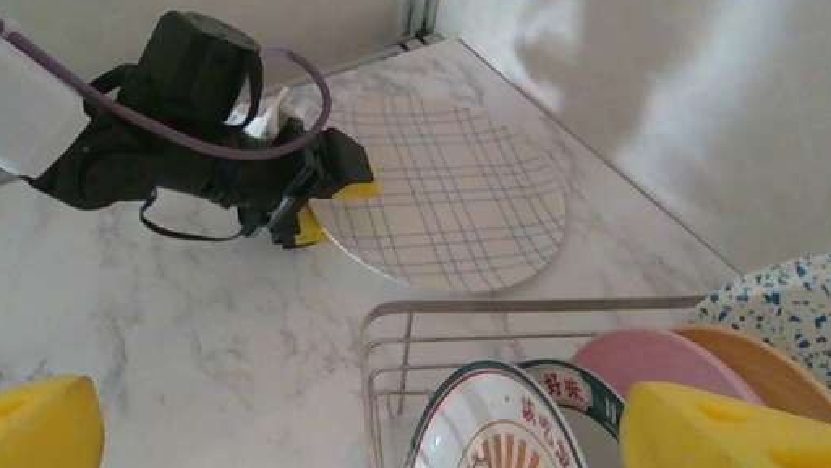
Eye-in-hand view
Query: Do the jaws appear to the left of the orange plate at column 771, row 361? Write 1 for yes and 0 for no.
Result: 1
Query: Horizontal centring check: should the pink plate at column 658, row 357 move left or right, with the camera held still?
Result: Left.
